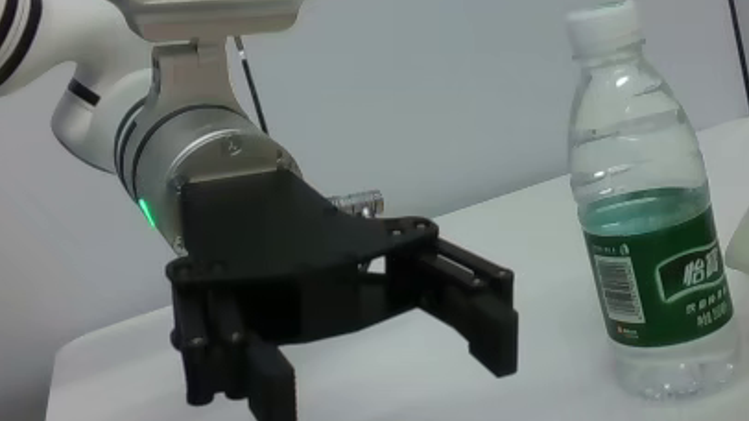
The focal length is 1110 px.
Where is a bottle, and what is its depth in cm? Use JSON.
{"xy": [637, 168], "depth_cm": 48.3}
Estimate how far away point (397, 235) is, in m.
0.395
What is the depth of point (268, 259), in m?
0.374
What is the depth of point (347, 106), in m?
0.885
